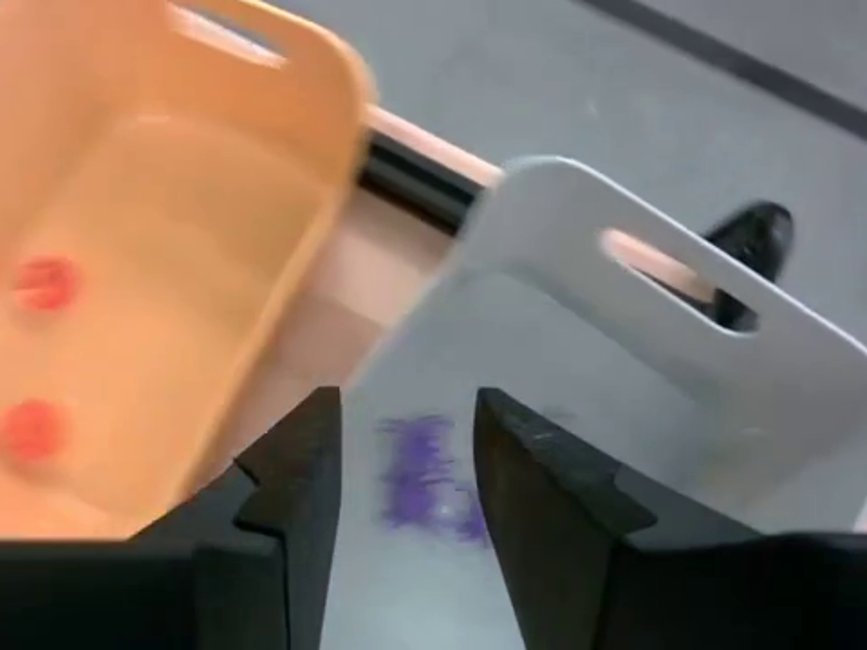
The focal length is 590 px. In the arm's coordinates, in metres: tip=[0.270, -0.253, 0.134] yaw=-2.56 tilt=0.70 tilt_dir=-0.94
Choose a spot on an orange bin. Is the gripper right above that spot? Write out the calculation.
Orange bin: pixel (53, 251)
Where the gripper would land: (402, 478)
Gap right in the picture ≈ -0.151 m
Gap up in the picture ≈ 0.096 m
Picture right, in the arm's axes = (cos(yaw), sin(yaw)) = (cos(-2.56), sin(-2.56)) = (-0.836, -0.549)
Picture up, in the arm's axes = (-sin(yaw), cos(yaw)) = (0.549, -0.836)
Move = gap right * picture right + gap up * picture up = -0.151 * (-0.836, -0.549) + 0.096 * (0.549, -0.836) = (0.179, 0.003) m
Goal = tip + move = (0.270, -0.253) + (0.179, 0.003) = (0.449, -0.250) m
Distance to move = sqrt(0.179^2 + 0.003^2) = 0.179 m
Lined up (within 0.02 m)? 0.179 >= 0.02, so no
